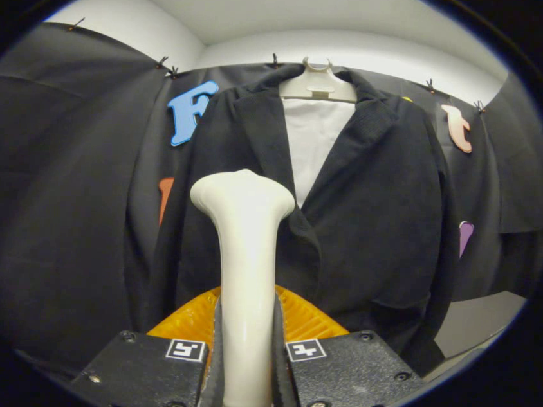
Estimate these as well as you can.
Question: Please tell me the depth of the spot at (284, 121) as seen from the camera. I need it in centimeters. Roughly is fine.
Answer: 26 cm from the camera.

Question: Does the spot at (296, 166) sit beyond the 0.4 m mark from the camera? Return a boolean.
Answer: false

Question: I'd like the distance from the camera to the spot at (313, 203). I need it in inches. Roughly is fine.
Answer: 9 in, roughly.

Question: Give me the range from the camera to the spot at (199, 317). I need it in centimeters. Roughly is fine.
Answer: Its depth is about 9 cm.

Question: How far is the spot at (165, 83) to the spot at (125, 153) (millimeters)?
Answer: Just about 543 mm.

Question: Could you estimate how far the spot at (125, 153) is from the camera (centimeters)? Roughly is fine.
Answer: It's roughly 64 cm from the lens.

